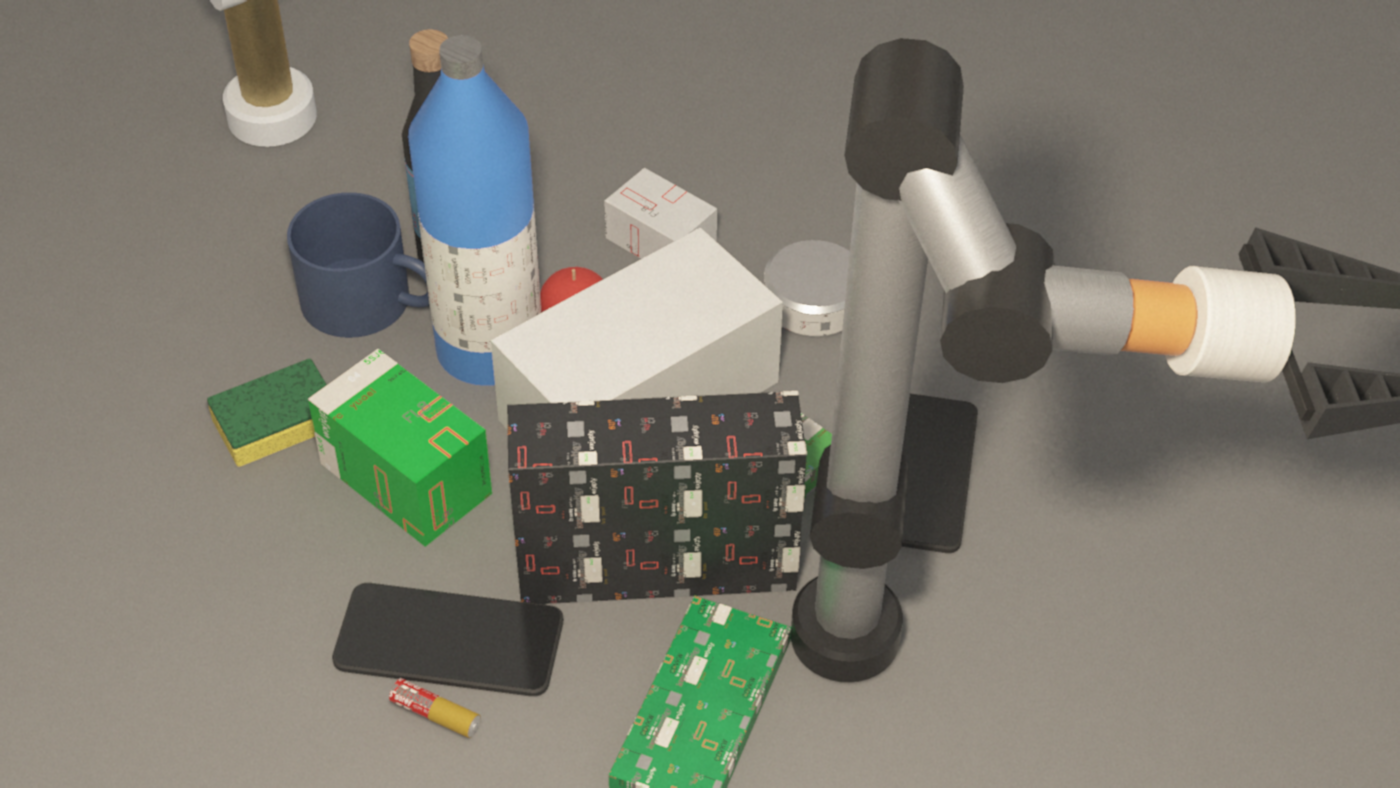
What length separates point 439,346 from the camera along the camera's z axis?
5.511 ft

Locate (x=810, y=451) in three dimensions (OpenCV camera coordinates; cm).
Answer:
(8.5, 4.4, 160.5)

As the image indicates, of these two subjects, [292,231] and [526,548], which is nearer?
[526,548]

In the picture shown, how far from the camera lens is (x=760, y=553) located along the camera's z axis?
1.51 m

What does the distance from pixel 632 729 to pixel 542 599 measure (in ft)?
0.46

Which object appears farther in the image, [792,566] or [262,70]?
[262,70]

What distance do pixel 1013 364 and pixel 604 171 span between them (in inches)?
30.30

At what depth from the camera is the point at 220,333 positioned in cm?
171.9

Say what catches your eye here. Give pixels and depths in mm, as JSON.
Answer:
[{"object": "box", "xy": [401, 446], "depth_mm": 1540}]

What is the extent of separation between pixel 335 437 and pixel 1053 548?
54.9 cm

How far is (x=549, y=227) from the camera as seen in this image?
1805 millimetres

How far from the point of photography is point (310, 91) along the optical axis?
1870 millimetres

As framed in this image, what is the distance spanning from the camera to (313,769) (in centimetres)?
145.0

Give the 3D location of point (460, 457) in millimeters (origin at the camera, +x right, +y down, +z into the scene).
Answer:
(-177, 47, 1546)

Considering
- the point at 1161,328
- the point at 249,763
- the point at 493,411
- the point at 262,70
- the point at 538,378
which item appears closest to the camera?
the point at 1161,328

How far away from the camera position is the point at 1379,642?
1.53m

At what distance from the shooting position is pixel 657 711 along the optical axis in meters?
1.46

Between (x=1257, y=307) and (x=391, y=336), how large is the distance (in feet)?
2.60
